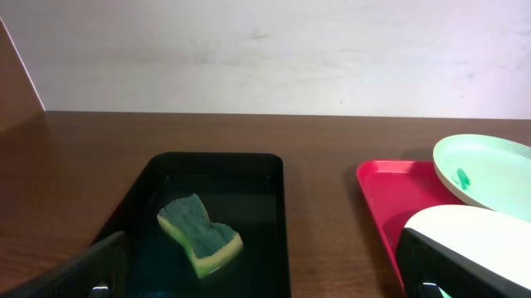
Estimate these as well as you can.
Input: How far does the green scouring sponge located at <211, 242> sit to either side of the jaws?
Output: Left: 5.6 cm
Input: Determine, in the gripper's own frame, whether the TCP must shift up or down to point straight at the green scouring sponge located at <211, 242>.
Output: Down
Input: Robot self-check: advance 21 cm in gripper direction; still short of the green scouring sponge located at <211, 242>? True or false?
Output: False
